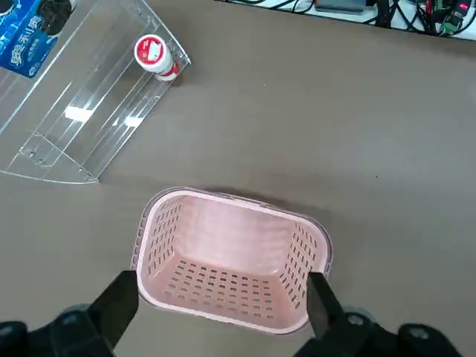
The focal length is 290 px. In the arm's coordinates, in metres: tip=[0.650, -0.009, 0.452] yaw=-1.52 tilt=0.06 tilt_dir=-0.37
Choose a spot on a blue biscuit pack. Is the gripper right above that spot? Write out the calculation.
Blue biscuit pack: pixel (32, 24)
Going straight down, the gripper lands at: (232, 201)
Gap right in the picture ≈ -0.234 m
Gap up in the picture ≈ 0.226 m
Picture right, in the arm's axes = (cos(yaw), sin(yaw)) = (cos(-1.52), sin(-1.52)) = (0.051, -0.999)
Picture up, in the arm's axes = (-sin(yaw), cos(yaw)) = (0.999, 0.051)
Move = gap right * picture right + gap up * picture up = -0.234 * (0.051, -0.999) + 0.226 * (0.999, 0.051) = (0.214, 0.245) m
Target = tip + move = (0.650, -0.009) + (0.214, 0.245) = (0.864, 0.236) m
Length of the move = sqrt(0.214^2 + 0.245^2) = 0.325 m
Lined up (within 0.02 m)? 0.325 >= 0.02, so no
